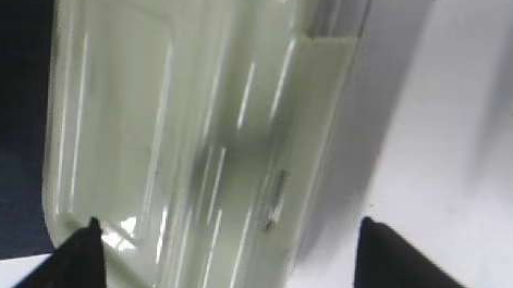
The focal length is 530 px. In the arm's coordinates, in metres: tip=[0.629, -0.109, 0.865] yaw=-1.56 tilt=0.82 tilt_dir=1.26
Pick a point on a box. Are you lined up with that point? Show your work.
Box: at (188, 117)
Where the gripper would land if it went straight down: (384, 187)
Gap right in the image ~ -0.026 m
Gap up in the image ~ 0.027 m
Image right, in the arm's axes = (cos(yaw), sin(yaw)) = (cos(-1.56), sin(-1.56)) = (0.011, -1.000)
Image up, in the arm's axes = (-sin(yaw), cos(yaw)) = (1.000, 0.011)
Move = gap right * image right + gap up * image up = -0.026 * (0.011, -1.000) + 0.027 * (1.000, 0.011) = (0.027, 0.026) m
Target = tip + move = (0.629, -0.109) + (0.027, 0.026) = (0.656, -0.083) m
Length of the move = sqrt(0.027**2 + 0.026**2) = 0.037 m
Lined up (within 0.02 m)? 0.037 >= 0.02, so no
